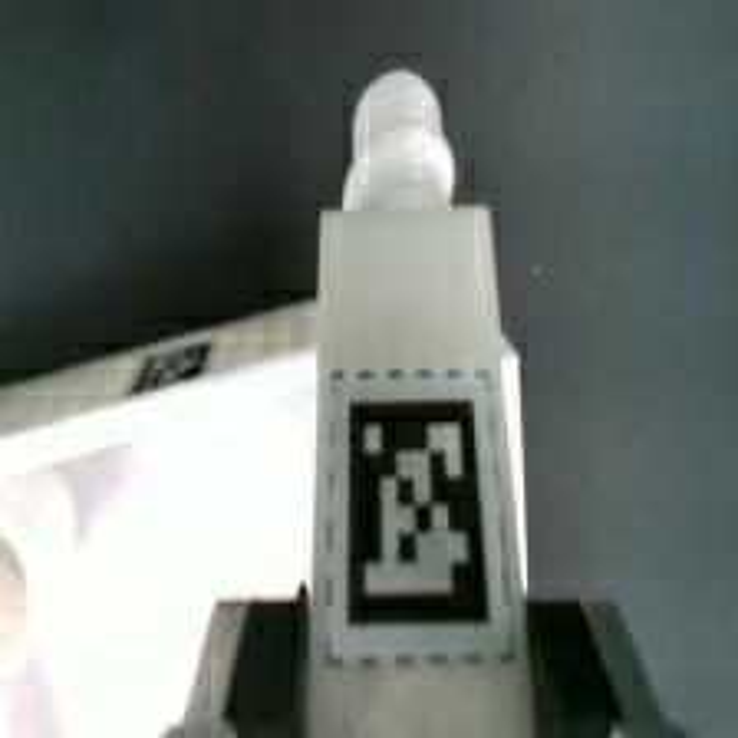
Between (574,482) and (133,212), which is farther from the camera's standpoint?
(574,482)

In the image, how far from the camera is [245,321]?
17.1 cm

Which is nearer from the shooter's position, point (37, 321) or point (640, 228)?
point (37, 321)

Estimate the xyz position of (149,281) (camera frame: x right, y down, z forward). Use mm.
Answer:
(-72, -15, 167)

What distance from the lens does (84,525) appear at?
17.7 centimetres

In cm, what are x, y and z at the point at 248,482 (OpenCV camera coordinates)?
(-4.4, 2.4, 18.3)

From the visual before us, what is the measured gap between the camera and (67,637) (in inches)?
7.21

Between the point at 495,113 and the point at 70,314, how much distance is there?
14.2cm

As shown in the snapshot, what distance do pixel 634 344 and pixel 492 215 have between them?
0.063 m

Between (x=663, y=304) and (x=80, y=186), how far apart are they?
20.1cm

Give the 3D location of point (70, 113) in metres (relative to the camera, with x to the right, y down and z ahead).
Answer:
(-0.090, -0.042, 0.156)

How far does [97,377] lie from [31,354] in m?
0.026

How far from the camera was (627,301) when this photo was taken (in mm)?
192

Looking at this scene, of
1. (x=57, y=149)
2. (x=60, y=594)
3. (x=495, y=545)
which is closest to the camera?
(x=495, y=545)

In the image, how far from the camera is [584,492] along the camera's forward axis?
0.204 meters

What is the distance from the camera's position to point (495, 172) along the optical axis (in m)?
0.176

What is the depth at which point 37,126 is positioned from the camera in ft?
0.509

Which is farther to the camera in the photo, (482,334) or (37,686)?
(37,686)

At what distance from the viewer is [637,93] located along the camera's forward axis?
0.584ft

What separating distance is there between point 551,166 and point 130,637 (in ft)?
0.575

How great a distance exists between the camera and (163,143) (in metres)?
0.161

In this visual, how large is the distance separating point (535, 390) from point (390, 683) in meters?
0.138

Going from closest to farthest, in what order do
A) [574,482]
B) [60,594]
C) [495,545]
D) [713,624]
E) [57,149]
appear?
[495,545]
[57,149]
[60,594]
[574,482]
[713,624]
